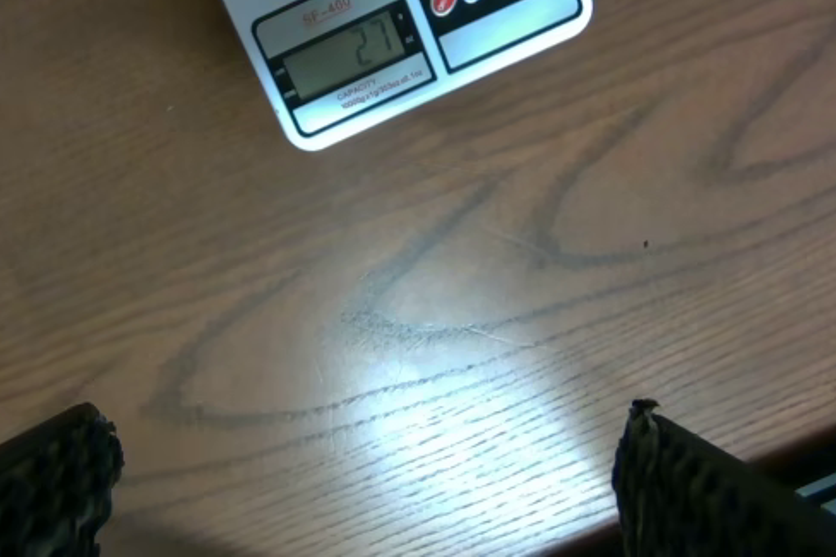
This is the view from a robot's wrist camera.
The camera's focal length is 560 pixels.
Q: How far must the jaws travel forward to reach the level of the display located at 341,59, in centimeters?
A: about 19.1cm
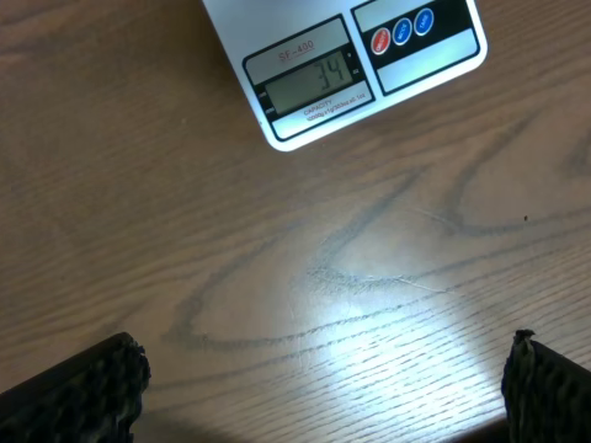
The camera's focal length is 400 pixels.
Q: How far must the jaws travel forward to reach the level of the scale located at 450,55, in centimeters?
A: about 19.8cm
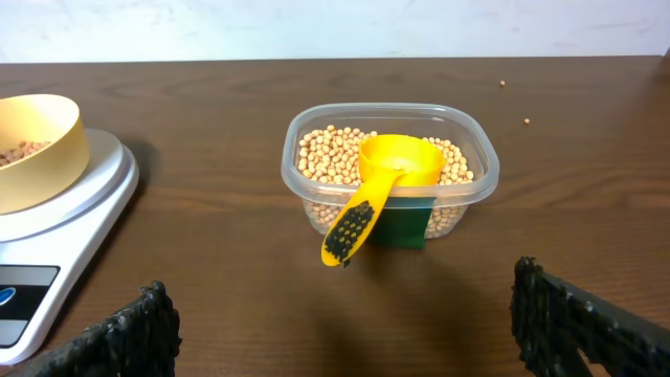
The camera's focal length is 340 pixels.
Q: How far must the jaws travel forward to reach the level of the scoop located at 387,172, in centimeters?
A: about 14.3cm
